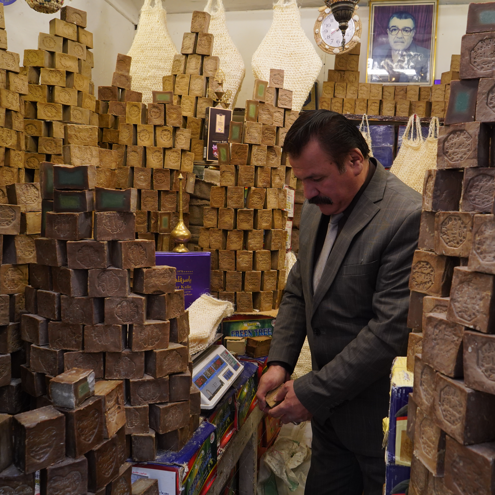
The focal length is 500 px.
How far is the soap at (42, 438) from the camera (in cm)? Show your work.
Opposite edges: (39, 408), (38, 469)
Physical size: about 10.5 cm
Apparent size = sqrt((39 - 38)^2 + (469 - 408)^2) = 61 px
Distance = focal length * physical size / apparent size = 500 * 10.5 / 61 = 86.1 cm
